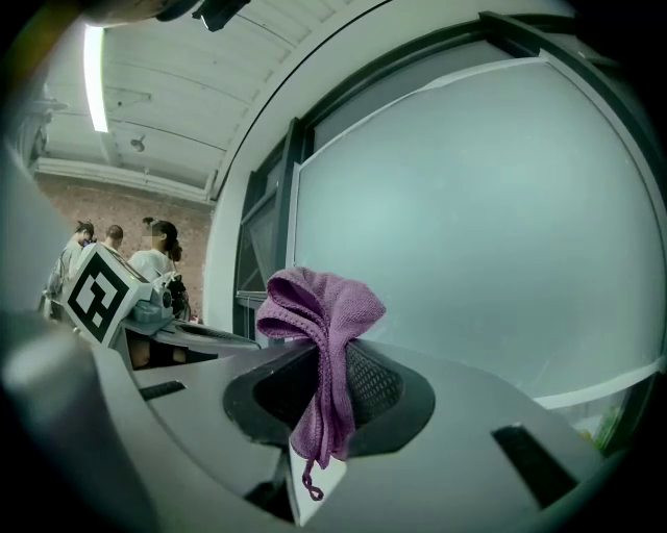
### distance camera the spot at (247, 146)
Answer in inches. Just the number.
51.1

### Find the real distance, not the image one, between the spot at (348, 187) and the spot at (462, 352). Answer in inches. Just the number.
29.2

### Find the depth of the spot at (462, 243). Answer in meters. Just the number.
0.364

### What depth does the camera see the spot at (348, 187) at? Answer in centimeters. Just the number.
67.9

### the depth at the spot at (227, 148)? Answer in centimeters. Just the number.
143.2

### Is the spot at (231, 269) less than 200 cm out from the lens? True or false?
true

